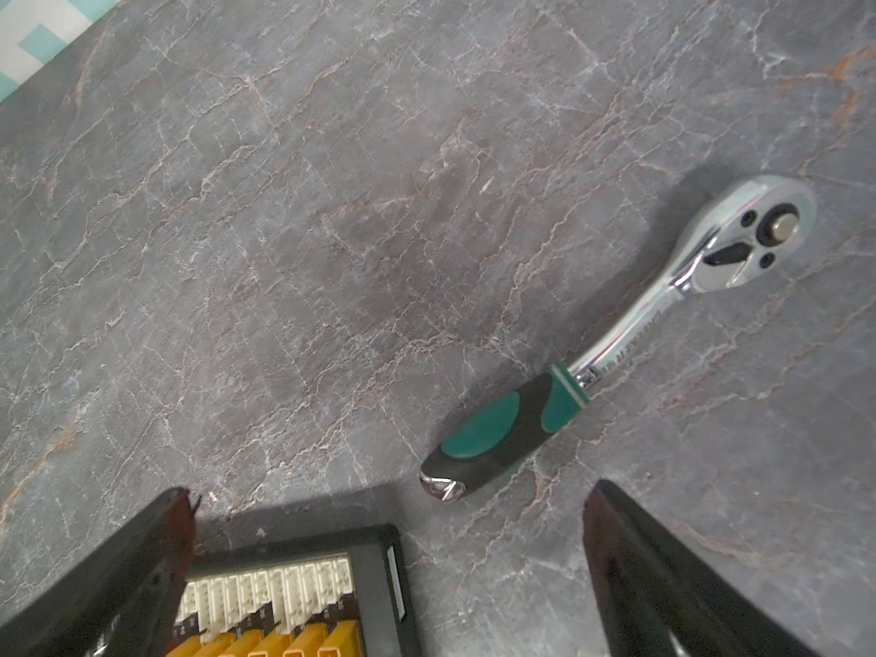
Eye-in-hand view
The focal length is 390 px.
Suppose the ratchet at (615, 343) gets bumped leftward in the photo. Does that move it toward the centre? yes
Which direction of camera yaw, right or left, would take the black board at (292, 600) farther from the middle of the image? right
